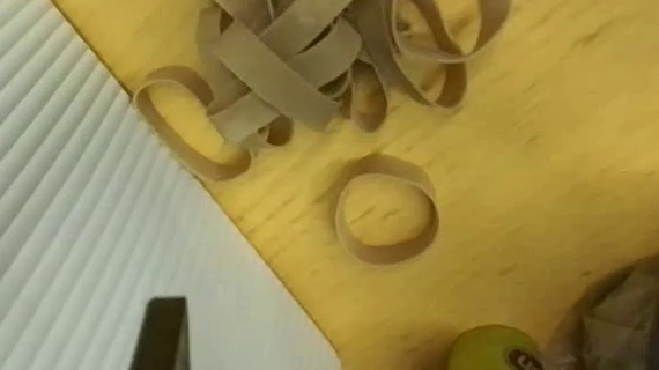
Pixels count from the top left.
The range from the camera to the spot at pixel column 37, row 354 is 21.3 centimeters.
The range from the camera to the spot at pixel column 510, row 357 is 33.8 centimeters.
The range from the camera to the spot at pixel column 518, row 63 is 28.9 centimeters.
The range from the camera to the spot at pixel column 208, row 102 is 30.9 centimeters.
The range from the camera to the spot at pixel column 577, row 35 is 28.1 centimeters.
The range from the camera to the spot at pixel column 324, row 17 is 27.1 centimeters.
